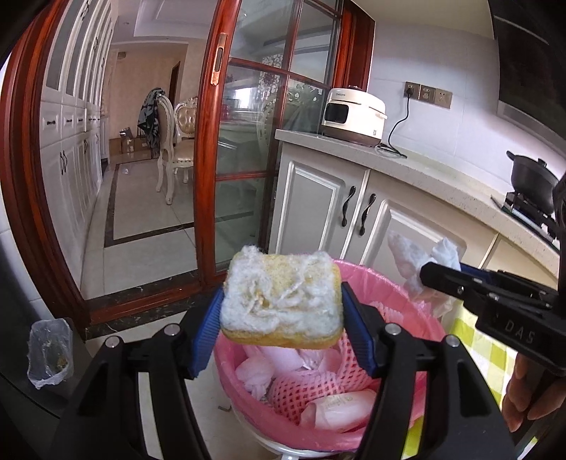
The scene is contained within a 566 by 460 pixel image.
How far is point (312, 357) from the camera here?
28.0 centimetres

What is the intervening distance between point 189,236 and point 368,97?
4.574 feet

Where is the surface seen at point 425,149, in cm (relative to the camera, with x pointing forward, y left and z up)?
(81.9, -67.7, 39.5)

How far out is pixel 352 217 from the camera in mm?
610

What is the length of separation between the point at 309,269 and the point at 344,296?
2.3 cm

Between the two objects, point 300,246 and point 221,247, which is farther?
point 221,247

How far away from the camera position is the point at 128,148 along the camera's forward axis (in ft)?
11.571

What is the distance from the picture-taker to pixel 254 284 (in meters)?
0.106

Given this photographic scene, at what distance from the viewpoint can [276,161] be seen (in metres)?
1.028

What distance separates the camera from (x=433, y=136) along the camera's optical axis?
0.766 metres

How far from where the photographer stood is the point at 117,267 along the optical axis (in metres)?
1.039

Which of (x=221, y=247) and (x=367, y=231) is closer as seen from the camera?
(x=367, y=231)

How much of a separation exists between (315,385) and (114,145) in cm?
510.6

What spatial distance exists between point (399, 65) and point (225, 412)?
170.2 cm

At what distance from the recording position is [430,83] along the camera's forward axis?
675 millimetres

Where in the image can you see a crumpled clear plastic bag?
(50, 350)

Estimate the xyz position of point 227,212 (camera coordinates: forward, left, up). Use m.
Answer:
(0.977, 0.253, 0.094)

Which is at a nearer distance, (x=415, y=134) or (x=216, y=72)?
(x=216, y=72)
